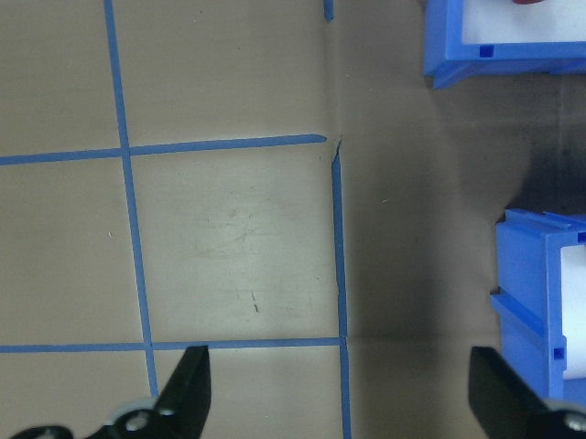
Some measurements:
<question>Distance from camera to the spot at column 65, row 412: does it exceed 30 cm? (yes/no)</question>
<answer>Yes.</answer>
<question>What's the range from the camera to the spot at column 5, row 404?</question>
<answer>51.3 cm.</answer>
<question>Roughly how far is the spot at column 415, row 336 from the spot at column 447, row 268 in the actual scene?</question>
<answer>8.2 cm.</answer>
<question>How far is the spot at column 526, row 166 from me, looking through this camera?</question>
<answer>42.1 cm.</answer>
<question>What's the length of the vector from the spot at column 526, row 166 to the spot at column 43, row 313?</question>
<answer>55.0 cm.</answer>
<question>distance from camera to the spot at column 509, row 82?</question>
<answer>41.0 cm.</answer>
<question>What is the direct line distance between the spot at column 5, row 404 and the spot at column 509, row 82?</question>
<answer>67.5 cm.</answer>
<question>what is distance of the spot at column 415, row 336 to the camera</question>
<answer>45.8 cm.</answer>
